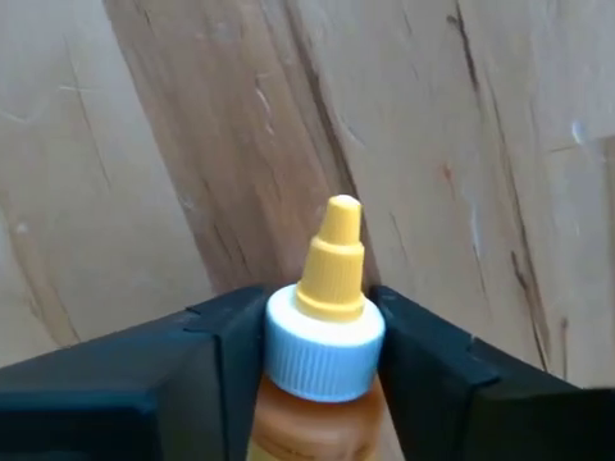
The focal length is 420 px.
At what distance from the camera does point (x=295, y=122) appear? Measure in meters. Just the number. 0.093
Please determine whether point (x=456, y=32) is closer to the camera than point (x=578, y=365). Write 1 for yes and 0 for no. 1
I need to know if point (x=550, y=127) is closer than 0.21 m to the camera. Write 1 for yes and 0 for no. 1
